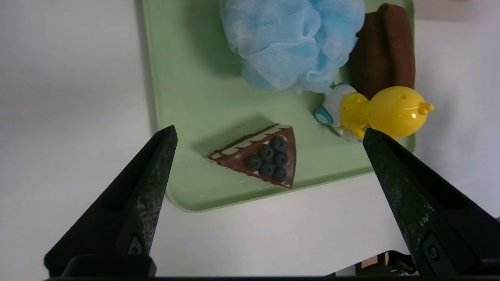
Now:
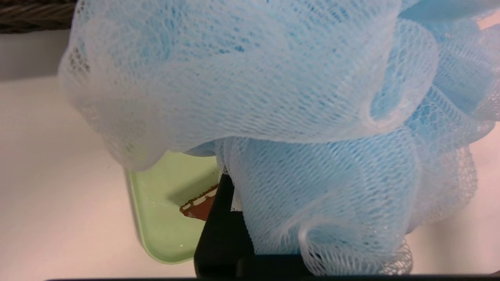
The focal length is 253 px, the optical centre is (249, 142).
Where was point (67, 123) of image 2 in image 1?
[85, 52]
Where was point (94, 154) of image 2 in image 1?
[115, 92]
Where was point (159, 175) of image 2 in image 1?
[184, 123]
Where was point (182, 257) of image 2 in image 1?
[201, 208]
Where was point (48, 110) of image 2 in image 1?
[64, 33]
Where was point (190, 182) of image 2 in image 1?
[215, 134]
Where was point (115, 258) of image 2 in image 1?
hidden
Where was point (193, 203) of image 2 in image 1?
[222, 153]
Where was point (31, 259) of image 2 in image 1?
[42, 199]
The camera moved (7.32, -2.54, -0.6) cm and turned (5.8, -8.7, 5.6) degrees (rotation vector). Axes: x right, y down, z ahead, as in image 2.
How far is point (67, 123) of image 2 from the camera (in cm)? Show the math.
Same point in image 1: (85, 52)
Lens distortion: small
With the camera's turn undone = (85, 52) rotated by (-5.8, 8.7, -5.6) degrees = (133, 99)
Shift in x = 133 - 67 = 66 px
Pixels from centre = 133 - 249 = -116 px
Depth = (focal length * move right - pixels from centre * move ahead) / shift = (253 * 7.32 - (-116) * (-0.6)) / 66 = (1851.96 - 69.6) / 66 = 1782.36 / 66 = 27.0 cm
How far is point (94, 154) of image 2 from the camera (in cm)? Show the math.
Same point in image 1: (115, 92)
Lens distortion: small
With the camera's turn undone = (115, 92) rotated by (-5.8, 8.7, -5.6) degrees = (159, 131)
Shift in x = 159 - 94 = 65 px
Pixels from centre = 159 - 249 = -90 px
Depth = (focal length * move right - pixels from centre * move ahead) / shift = (253 * 7.32 - (-90) * (-0.6)) / 65 = (1851.96 - 54) / 65 = 1797.96 / 65 = 27.7 cm
